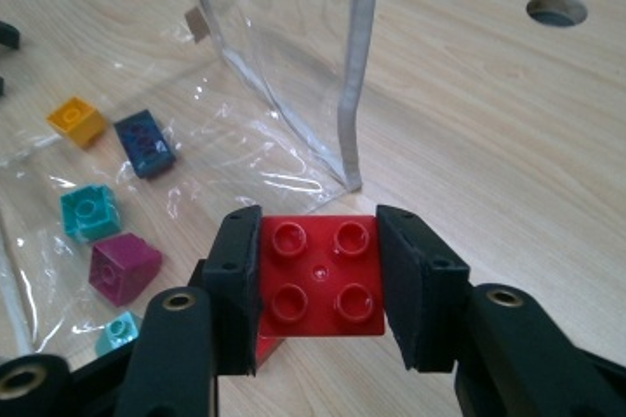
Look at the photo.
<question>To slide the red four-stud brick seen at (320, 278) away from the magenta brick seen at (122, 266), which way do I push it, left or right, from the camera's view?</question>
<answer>Right</answer>
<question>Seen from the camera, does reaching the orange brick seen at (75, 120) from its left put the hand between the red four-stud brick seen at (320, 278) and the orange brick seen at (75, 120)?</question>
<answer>No</answer>
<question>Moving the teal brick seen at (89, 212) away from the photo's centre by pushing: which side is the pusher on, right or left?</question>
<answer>Right</answer>
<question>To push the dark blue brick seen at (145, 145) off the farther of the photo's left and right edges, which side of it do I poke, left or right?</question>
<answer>Left</answer>
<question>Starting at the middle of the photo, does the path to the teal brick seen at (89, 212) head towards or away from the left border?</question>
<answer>Towards</answer>
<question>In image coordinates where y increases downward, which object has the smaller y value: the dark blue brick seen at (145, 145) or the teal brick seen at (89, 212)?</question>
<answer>The dark blue brick</answer>
